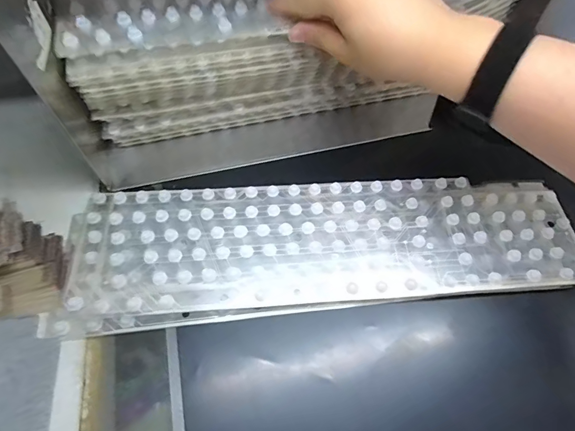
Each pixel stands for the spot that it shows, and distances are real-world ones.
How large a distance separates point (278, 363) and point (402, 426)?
0.094 m

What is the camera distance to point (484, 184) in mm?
362

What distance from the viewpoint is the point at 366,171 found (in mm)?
470

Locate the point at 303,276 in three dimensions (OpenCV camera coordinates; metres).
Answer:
(0.013, 0.049, 0.310)

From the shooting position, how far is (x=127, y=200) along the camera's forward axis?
35.2cm

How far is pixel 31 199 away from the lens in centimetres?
37.2

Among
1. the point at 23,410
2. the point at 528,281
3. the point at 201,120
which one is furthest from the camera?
the point at 201,120

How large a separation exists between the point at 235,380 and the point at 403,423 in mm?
119

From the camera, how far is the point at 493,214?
339 mm

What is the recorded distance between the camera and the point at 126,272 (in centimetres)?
31.4

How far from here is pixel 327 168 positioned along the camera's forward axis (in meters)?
0.469

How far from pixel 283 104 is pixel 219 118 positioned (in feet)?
0.215

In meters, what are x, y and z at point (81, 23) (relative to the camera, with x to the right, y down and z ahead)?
(-0.164, -0.153, 0.322)

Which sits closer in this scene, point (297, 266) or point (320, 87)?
point (297, 266)

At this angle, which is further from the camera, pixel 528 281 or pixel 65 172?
pixel 65 172

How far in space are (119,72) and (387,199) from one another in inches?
9.84

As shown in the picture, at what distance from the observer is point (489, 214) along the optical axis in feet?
1.120

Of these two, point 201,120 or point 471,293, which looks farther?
point 201,120

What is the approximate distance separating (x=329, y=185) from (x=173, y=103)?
166 millimetres

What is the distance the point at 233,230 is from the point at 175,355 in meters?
0.106

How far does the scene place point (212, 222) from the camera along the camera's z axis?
33.8cm

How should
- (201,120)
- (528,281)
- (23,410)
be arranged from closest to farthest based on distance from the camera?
(23,410)
(528,281)
(201,120)

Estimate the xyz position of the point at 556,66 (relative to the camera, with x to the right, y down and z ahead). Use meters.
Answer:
(0.160, -0.089, 0.222)
